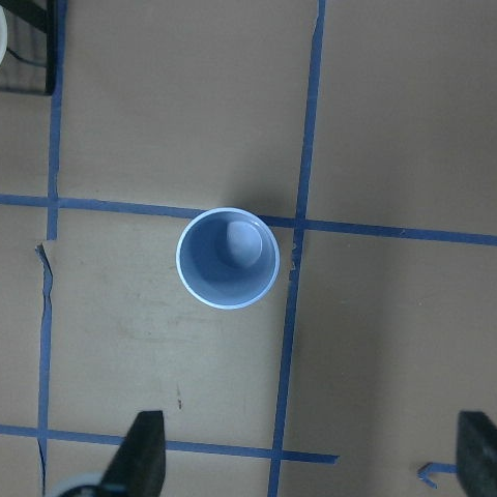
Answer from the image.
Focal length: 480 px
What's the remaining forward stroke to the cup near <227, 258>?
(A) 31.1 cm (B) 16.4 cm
A
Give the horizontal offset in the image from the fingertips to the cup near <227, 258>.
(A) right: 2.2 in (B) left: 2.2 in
B
